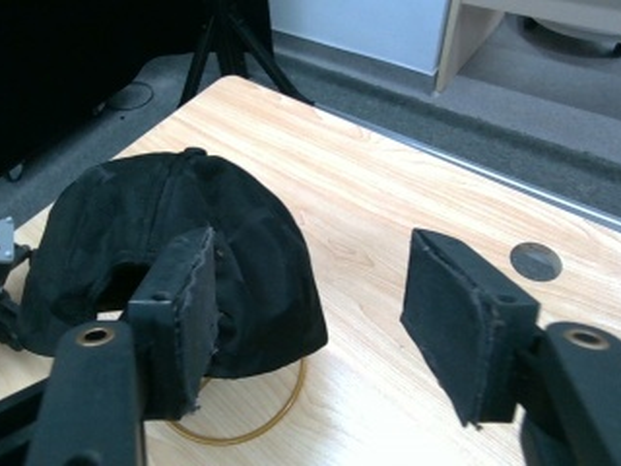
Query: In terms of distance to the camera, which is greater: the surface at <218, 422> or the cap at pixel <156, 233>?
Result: surface at <218, 422>
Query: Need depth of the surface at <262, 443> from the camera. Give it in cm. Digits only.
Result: 37.3
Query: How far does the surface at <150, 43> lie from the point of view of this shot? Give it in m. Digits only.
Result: 1.740
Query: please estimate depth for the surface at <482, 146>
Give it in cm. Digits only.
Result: 142.8
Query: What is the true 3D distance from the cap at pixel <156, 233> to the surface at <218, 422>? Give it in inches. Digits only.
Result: 10.0
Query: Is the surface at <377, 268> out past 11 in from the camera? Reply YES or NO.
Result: YES
